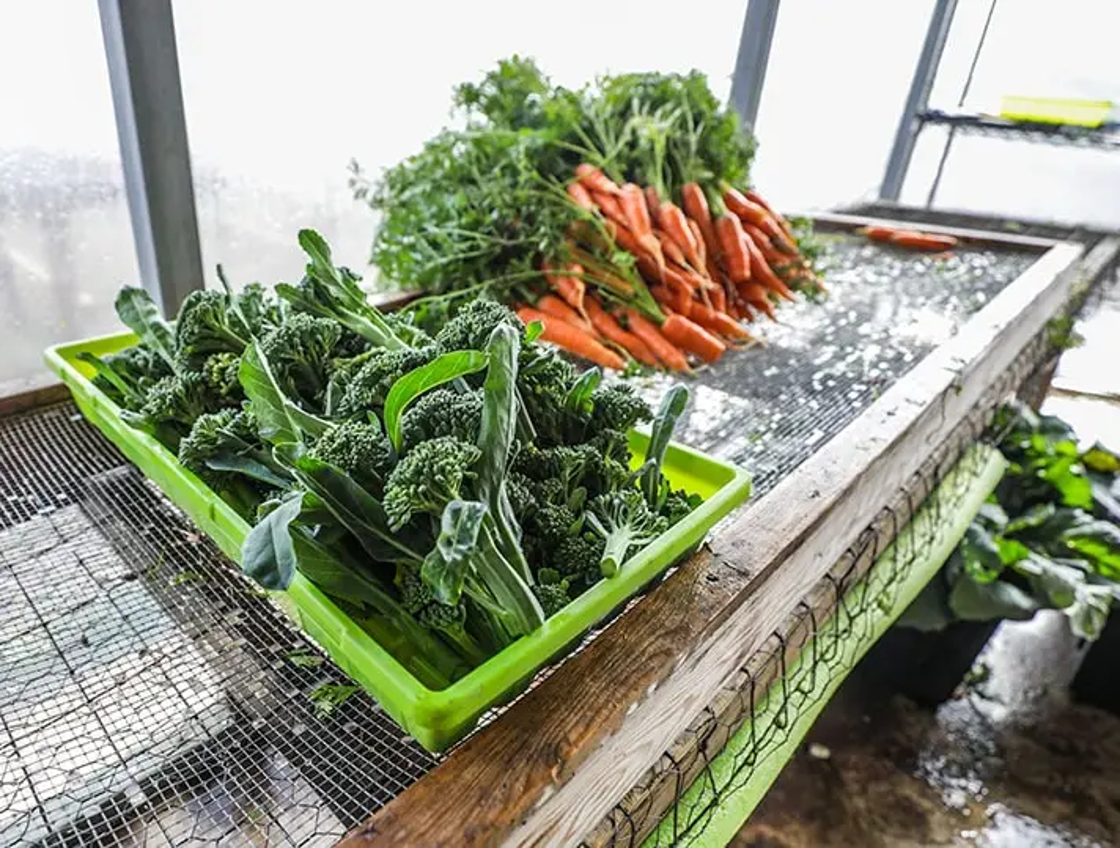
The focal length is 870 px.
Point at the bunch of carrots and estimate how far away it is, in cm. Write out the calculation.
Position in the image: (669, 274)
Endpoints: (518, 309), (801, 255)
Apparent span = √((801 − 518)² + (309 − 255)²) = 288 px
Real span ≈ 40.7 cm
Depth = focal length × real span ÷ apparent span = 870 × 40.7 ÷ 288 = 122.9 cm
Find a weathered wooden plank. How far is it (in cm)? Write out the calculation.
Position in the image: (939, 228)
Endpoints: (810, 216), (1053, 244)
Apparent span = √((1053 − 810)² + (244 − 216)²) = 245 px
Real span ≈ 48.0 cm
Depth = focal length × real span ÷ apparent span = 870 × 48.0 ÷ 245 = 170.4 cm
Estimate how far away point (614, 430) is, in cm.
67.1
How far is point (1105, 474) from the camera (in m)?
1.556
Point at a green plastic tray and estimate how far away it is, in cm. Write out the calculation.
Position in the image: (348, 634)
Endpoints: (51, 365), (607, 615)
Apparent span = √((607 − 51)² + (615 − 365)²) = 610 px
Real span ≈ 41.0 cm
Depth = focal length × real span ÷ apparent span = 870 × 41.0 ÷ 610 = 58.5 cm
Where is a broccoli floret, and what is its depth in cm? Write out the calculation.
Position in the image: (485, 557)
Endpoints: (412, 449), (529, 631)
Apparent span = √((529 − 412)² + (631 − 449)²) = 216 px
Real span ≈ 13.3 cm
Depth = focal length × real span ÷ apparent span = 870 × 13.3 ÷ 216 = 53.6 cm
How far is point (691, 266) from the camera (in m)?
1.268
